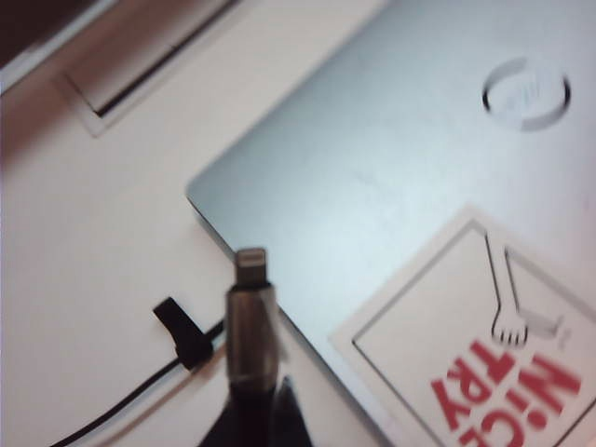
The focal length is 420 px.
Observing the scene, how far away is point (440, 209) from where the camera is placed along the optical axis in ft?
0.67

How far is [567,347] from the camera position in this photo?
0.536 ft

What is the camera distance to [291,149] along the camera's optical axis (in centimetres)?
24.7

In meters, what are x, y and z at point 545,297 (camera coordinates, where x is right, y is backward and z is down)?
(0.097, -0.173, 0.030)

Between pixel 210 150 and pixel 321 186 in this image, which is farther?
pixel 210 150

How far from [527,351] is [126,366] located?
0.20m

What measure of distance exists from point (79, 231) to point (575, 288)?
0.30 metres

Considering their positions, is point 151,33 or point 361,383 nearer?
point 361,383

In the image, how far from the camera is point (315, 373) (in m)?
0.21

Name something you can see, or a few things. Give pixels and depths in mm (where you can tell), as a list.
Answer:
- black cable tie (182, 331)
- silver plug (250, 313): 74 mm

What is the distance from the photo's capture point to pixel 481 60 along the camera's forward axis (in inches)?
9.18

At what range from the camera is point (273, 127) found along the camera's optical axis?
25.9 centimetres

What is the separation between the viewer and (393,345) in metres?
0.18

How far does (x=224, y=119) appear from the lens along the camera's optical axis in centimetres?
30.7

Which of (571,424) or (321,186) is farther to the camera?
(321,186)

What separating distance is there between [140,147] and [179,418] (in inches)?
7.84

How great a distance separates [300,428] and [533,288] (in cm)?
13.6

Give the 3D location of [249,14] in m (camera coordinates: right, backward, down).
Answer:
(-0.047, -0.355, -0.176)
